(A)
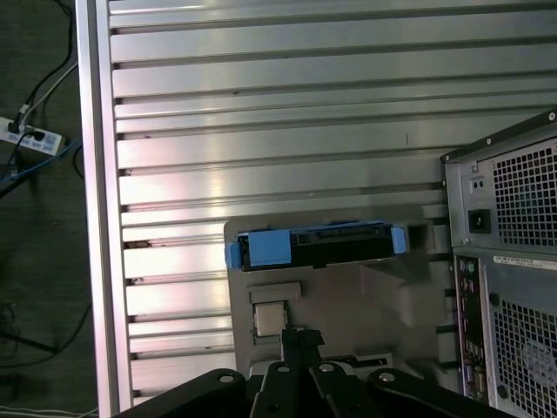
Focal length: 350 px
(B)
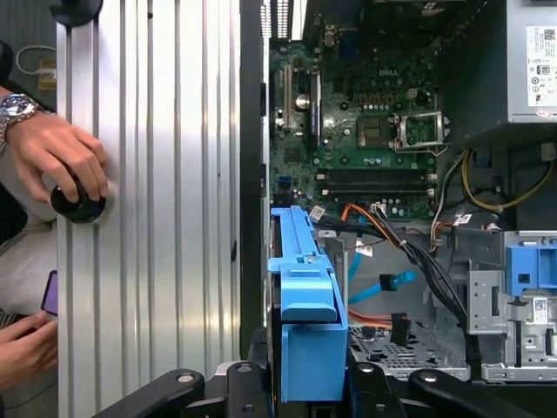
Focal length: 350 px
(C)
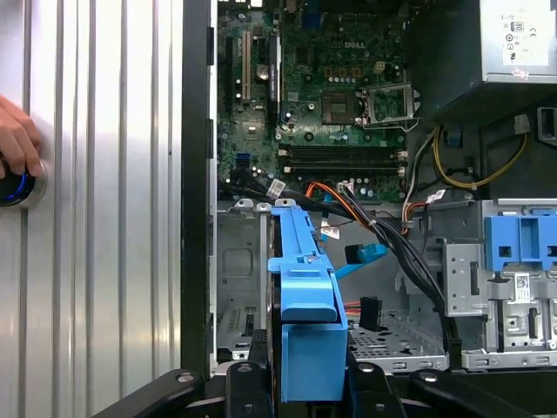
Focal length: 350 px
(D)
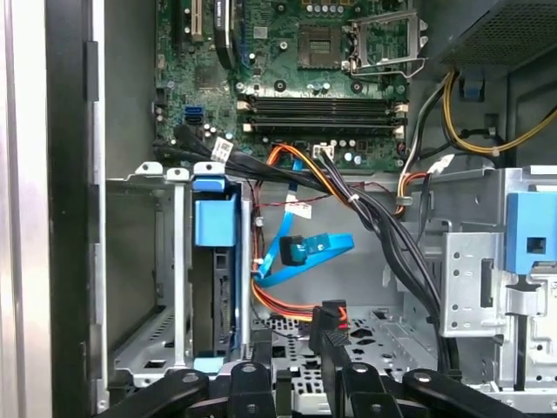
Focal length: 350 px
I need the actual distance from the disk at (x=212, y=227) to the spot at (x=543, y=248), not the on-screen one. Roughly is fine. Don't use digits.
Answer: Eighteen centimetres
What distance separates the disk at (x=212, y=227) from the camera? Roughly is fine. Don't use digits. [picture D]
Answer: Twenty centimetres
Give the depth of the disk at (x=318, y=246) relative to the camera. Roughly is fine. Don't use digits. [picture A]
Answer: Twenty-two centimetres
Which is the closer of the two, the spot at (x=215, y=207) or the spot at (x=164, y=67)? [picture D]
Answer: The spot at (x=215, y=207)
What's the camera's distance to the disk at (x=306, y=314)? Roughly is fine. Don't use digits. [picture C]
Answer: Ten centimetres
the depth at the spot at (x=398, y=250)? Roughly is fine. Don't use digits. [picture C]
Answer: Thirty-five centimetres
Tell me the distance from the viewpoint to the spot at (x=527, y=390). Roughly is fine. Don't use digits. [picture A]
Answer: Twenty-eight centimetres
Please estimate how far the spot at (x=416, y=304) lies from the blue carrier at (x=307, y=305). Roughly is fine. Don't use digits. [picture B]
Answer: Forty-four centimetres
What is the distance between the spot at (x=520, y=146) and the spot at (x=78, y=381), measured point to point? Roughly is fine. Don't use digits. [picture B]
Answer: Sixty-nine centimetres
